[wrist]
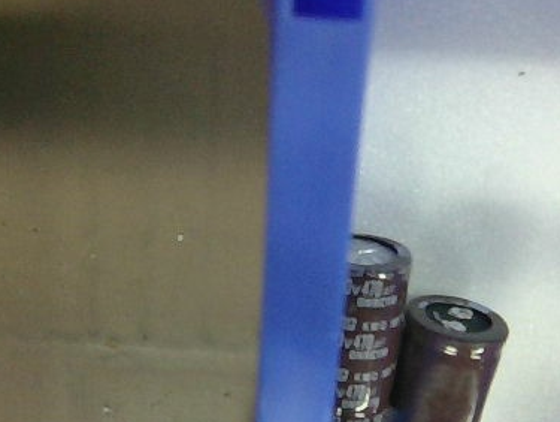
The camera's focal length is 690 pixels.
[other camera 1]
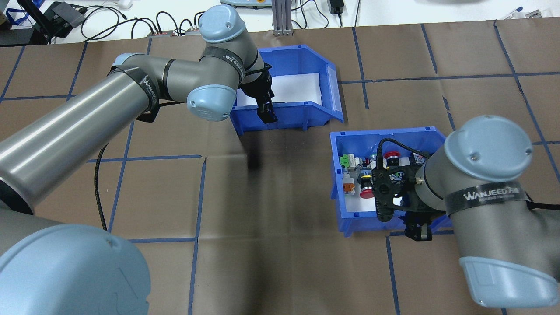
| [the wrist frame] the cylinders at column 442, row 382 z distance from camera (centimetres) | 21.6 |
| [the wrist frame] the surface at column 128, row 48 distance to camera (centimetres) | 21.4 |
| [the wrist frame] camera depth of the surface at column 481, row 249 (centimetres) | 23.4 |
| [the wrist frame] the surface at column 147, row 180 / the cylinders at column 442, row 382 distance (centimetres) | 11.5 |
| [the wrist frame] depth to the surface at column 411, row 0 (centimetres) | 20.9 |
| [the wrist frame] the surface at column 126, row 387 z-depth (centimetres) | 25.0 |
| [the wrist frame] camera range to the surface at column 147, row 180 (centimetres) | 22.6 |
